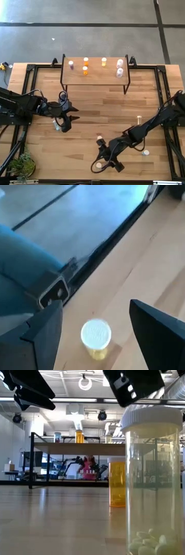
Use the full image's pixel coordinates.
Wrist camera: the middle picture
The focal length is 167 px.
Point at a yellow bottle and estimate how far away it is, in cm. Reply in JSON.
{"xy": [95, 338], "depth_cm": 14.4}
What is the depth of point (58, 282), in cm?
20.0
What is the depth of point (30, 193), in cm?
221.1
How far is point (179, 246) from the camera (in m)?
0.280
